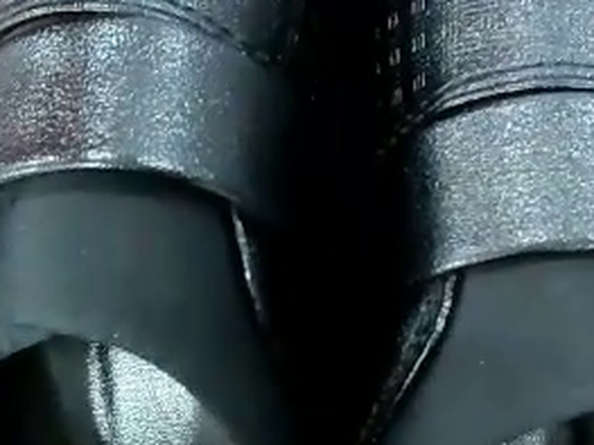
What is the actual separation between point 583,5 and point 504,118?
0.020m

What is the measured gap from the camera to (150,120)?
0.313 feet

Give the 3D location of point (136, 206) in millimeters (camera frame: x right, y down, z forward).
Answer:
(-18, -2, 92)

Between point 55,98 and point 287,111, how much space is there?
31mm

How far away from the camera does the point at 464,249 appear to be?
0.093 m

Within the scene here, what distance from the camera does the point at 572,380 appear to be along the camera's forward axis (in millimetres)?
83

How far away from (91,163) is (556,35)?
0.195 feet

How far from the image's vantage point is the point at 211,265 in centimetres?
9.3

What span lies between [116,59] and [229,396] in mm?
43

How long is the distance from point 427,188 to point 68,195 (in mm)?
43

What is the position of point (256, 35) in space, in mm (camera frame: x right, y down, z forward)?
(-5, -25, 108)

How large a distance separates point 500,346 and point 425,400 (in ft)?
0.034

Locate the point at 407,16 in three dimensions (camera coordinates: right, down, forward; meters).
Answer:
(0.015, -0.029, 0.111)

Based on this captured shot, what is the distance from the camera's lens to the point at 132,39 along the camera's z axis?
0.099 meters

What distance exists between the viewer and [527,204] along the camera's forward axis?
91 mm

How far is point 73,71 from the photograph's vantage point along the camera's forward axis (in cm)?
9.7

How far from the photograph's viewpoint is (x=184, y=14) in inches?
4.07

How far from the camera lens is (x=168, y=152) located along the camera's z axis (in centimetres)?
9.5
